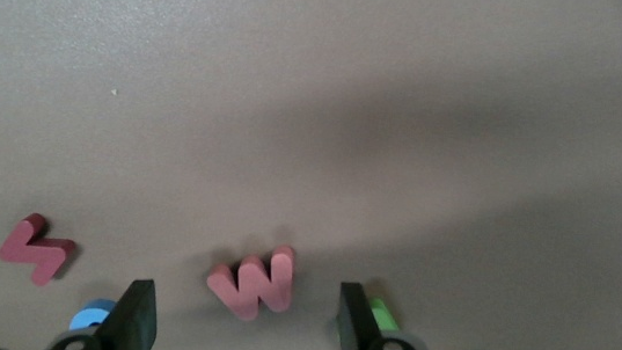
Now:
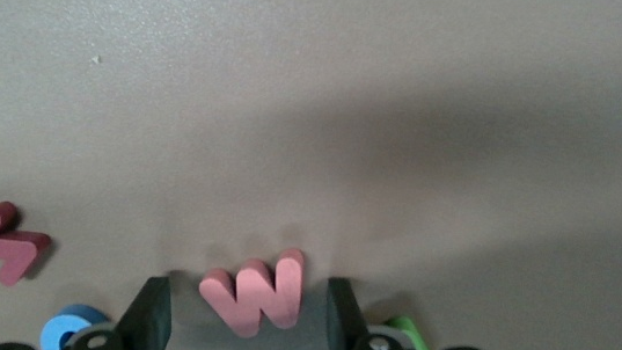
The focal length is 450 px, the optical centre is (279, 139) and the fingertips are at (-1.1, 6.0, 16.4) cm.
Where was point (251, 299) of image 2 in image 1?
[250, 288]
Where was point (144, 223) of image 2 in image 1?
[157, 227]
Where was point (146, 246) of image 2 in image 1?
[159, 246]
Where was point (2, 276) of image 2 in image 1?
[35, 277]
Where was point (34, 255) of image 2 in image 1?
[63, 259]
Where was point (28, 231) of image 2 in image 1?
[55, 238]
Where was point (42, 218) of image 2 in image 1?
[67, 226]
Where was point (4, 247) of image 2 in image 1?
[36, 252]
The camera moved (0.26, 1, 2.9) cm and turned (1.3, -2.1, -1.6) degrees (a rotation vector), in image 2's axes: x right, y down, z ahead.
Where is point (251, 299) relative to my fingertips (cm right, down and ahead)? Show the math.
Same point in image 1: (250, 288)
Lens distortion: small
With the camera's turn undone = (250, 288) rotated by (-1.3, 2.1, 1.6) degrees = (262, 298)
Disparity in x = 262 - 251 = 11 px
Pixels from centre = 262 - 279 = -17 px
Depth = (focal length * move right - pixels from centre * move ahead) / disparity = (450 * 0.26 - (-17) * 2.9) / 11 = (117 - (-49.3)) / 11 = 166.3 / 11 = 15.1 cm
Right of the camera = (x - centre x) * depth / focal length = (251 - 279) * 15.1 / 450 = -0.9 cm
Down from the camera = (y - centre y) * depth / focal length = (299 - 139) * 15.1 / 450 = 5.4 cm
From the fingertips = (right, down, depth) - fingertips = (-0.9, 5.4, 15.1) - (-1.1, 6.0, 16.4) = (0.2, -0.6, -1.3) cm
Between the fingers? yes
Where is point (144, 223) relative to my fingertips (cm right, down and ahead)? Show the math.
Same point in image 1: (157, 227)
Lens distortion: small
With the camera's turn undone = (157, 227) rotated by (-1.3, 2.1, 1.6) degrees = (171, 234)
Disparity in x = 171 - 144 = 27 px
Pixels from centre = 171 - 279 = -108 px
Depth = (focal length * move right - pixels from centre * move ahead) / disparity = (450 * 0.26 - (-108) * 2.9) / 27 = (117 - (-313.2)) / 27 = 430.2 / 27 = 15.9 cm
Right of the camera = (x - centre x) * depth / focal length = (144 - 279) * 15.9 / 450 = -4.8 cm
Down from the camera = (y - centre y) * depth / focal length = (223 - 139) * 15.9 / 450 = 3.0 cm
From the fingertips = (right, down, depth) - fingertips = (-4.8, 3.0, 15.9) - (-1.1, 6.0, 16.4) = (-3.7, -3.0, -0.5) cm
Between the fingers? no
